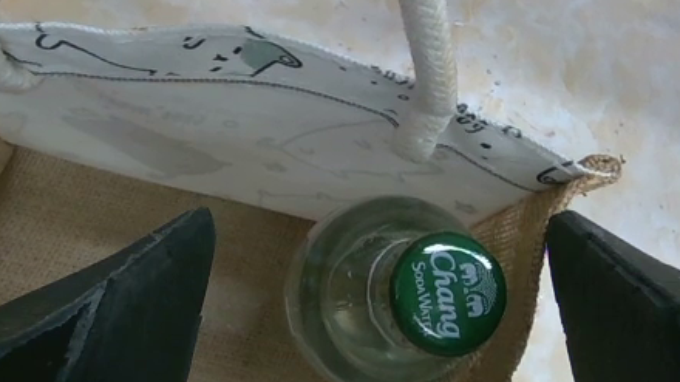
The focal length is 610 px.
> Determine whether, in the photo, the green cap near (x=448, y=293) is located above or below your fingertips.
below
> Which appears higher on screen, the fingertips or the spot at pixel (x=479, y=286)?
the fingertips
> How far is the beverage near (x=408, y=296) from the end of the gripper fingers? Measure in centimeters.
around 2.4 centimetres
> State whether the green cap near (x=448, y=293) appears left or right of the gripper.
right
